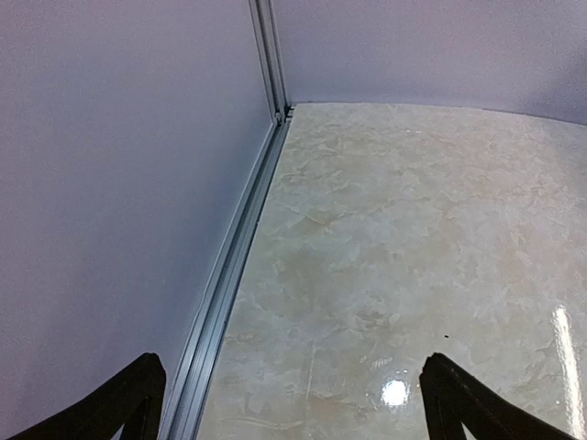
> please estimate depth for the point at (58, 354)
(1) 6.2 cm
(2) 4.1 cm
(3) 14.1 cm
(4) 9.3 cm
(3) 14.1 cm
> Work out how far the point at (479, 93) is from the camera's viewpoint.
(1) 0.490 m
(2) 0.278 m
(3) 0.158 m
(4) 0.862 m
(1) 0.490 m
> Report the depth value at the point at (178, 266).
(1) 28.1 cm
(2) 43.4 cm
(1) 28.1 cm
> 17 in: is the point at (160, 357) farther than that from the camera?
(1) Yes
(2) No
(2) No
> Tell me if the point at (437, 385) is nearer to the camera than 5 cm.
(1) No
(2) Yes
(1) No
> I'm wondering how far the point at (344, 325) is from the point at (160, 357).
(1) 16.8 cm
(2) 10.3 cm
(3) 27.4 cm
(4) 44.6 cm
(1) 16.8 cm
